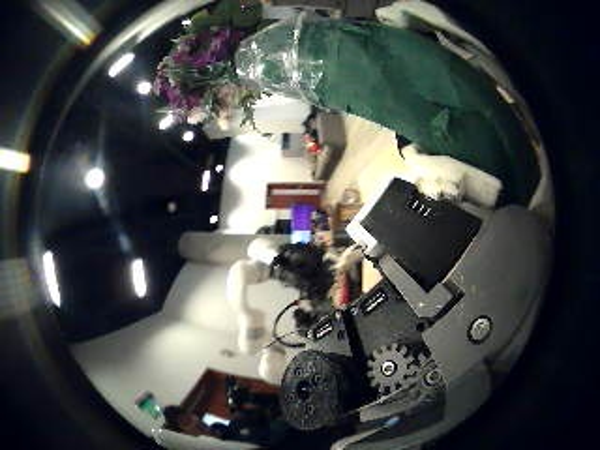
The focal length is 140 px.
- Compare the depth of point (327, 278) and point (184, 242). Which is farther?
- point (184, 242)
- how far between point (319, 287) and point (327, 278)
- 3.0 cm
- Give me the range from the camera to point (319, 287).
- 31.1 cm
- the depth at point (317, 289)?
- 31.1 cm
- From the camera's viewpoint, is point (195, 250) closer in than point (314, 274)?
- nope
